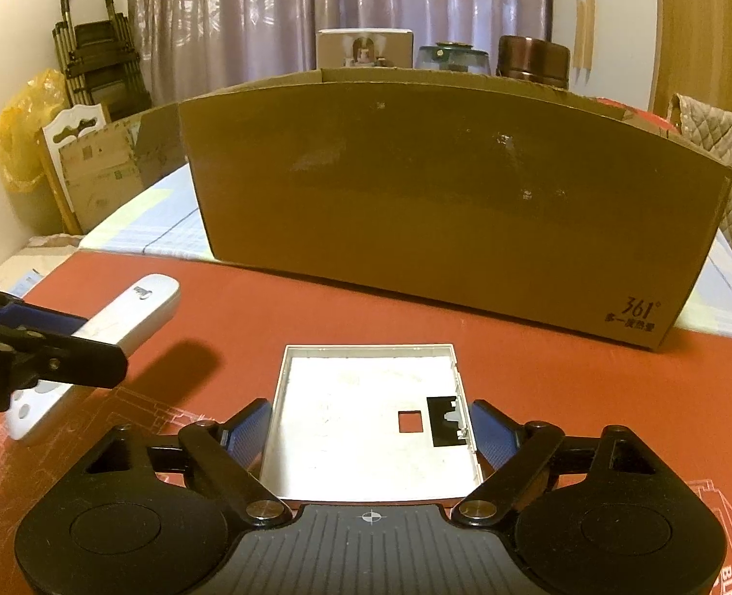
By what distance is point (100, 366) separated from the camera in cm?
11.3

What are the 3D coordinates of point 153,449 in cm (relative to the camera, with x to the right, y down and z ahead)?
(-5.6, 3.9, 7.7)

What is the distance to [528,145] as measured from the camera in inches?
5.70

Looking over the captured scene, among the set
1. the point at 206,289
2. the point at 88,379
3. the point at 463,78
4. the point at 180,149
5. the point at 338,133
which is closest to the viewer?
the point at 88,379

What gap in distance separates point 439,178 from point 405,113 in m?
0.037

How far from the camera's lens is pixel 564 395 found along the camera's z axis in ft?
0.537

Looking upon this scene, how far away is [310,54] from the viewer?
118.5 centimetres

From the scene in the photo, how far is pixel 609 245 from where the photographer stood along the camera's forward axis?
15.7 centimetres

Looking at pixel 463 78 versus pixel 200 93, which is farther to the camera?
pixel 200 93

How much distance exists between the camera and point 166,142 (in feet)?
3.180

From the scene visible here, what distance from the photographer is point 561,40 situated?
0.830 metres

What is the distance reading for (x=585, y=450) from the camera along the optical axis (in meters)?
0.076

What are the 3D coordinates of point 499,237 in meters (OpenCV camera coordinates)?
(0.070, -0.032, 0.180)

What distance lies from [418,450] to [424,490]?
1.7 centimetres

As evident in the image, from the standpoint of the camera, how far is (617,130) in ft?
0.400

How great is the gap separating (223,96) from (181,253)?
150mm

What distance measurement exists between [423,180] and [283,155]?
8.1cm

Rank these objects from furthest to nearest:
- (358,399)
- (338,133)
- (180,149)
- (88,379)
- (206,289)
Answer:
(180,149) > (206,289) > (338,133) > (358,399) > (88,379)

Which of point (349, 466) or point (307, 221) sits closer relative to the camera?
point (349, 466)

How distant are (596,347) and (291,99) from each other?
0.225 m

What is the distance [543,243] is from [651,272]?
6.8cm

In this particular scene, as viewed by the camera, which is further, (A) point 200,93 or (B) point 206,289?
(A) point 200,93

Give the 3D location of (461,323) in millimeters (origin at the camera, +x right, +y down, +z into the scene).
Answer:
(57, 15, 210)
